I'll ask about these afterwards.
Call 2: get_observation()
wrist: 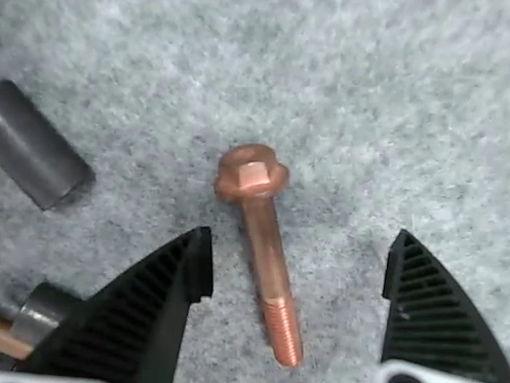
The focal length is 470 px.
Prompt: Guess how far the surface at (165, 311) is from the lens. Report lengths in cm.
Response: Close to 9.9 centimetres.

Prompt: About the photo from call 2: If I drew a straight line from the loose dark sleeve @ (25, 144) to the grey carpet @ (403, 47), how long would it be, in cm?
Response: Around 9.9 centimetres.

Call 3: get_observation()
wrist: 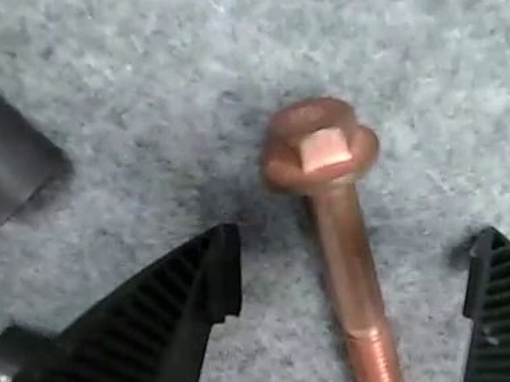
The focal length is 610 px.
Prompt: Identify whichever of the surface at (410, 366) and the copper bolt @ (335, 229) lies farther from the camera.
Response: It's the surface at (410, 366).

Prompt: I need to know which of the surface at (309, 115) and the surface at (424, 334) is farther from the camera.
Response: the surface at (424, 334)

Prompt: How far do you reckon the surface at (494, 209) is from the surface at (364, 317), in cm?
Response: roughly 3.1 centimetres

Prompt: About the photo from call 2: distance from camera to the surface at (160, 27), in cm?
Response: 11.6 centimetres from the camera.

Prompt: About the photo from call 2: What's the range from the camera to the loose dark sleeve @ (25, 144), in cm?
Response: Close to 11.6 centimetres.

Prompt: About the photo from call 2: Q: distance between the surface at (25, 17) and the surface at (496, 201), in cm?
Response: Straight line: 13.4 centimetres.

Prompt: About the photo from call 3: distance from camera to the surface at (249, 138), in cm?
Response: 11.2 centimetres, roughly.

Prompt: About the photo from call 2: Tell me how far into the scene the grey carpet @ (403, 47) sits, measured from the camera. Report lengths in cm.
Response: The grey carpet @ (403, 47) sits about 11.6 centimetres away.

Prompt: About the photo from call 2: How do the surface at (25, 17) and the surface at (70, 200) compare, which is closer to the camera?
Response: The surface at (25, 17) is in front.

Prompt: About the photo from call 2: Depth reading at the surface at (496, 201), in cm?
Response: Approximately 13.0 centimetres.

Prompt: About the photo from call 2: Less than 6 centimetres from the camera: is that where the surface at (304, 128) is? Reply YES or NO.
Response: NO

